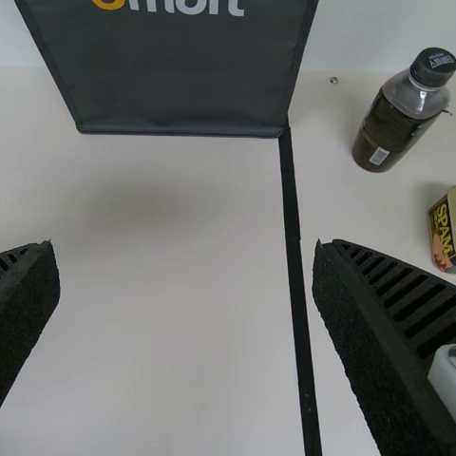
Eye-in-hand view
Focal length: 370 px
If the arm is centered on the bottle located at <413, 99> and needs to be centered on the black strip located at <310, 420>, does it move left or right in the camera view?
left
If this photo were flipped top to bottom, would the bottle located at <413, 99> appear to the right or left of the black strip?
right
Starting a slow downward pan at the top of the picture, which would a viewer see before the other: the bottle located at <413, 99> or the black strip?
the bottle
